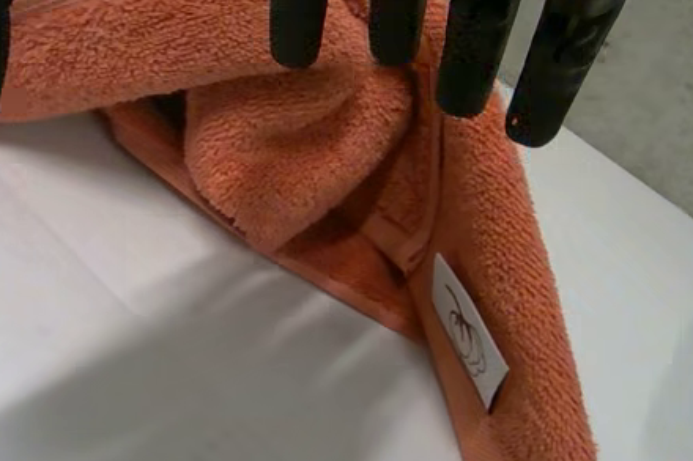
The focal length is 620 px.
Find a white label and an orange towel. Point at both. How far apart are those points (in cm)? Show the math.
White label: pixel (462, 321), depth ≈ 21.9 cm
Orange towel: pixel (333, 164), depth ≈ 22.9 cm
Offset across the image ≈ 7.3 cm
Depth offset = 22.9 - 21.9 = 1.0 cm
Total distance = √(offset across the image² + depth offset²) = √(7.3² + 1.0²) = 7.4 cm
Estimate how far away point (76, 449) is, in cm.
16.7
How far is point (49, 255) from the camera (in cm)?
21.3
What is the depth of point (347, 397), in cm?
22.1
